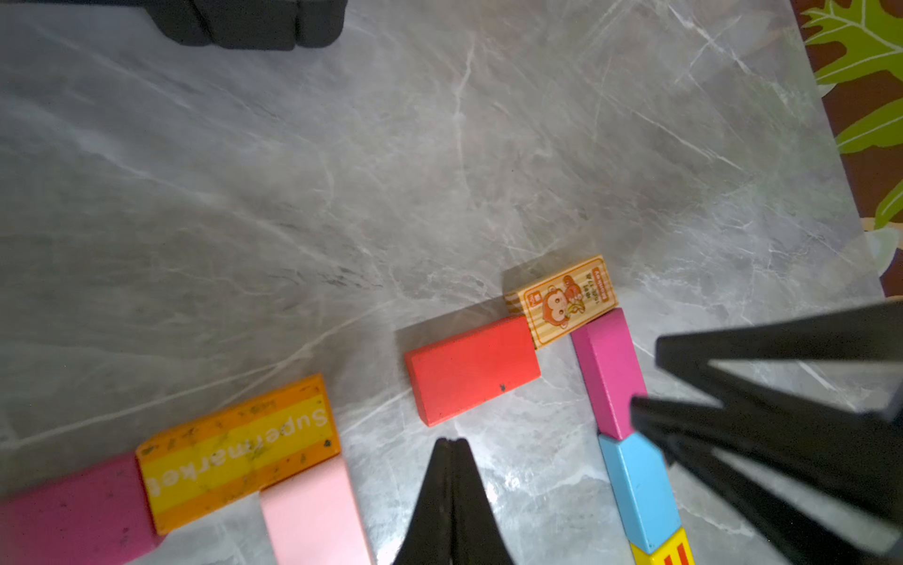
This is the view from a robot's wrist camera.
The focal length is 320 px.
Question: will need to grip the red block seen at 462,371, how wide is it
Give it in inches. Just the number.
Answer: 1.2

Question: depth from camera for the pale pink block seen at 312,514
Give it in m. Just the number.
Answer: 0.115

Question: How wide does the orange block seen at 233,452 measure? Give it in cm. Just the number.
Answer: 2.9

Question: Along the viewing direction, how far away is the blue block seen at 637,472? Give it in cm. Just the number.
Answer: 17.0

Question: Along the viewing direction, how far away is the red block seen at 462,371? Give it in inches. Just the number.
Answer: 5.6

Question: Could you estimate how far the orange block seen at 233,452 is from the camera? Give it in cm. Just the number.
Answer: 10.9

